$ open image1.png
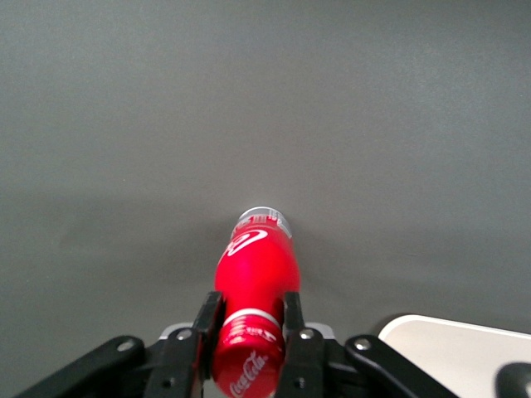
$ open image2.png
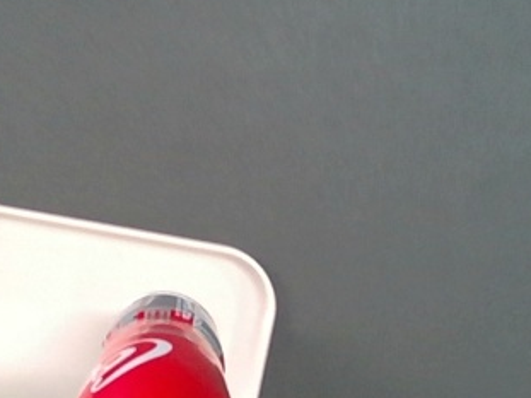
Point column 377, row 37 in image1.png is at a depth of 0.269 m.
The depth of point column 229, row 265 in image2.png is 0.365 m.
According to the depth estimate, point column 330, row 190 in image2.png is 0.372 m from the camera.
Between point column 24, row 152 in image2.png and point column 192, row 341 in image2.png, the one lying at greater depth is point column 24, row 152 in image2.png.
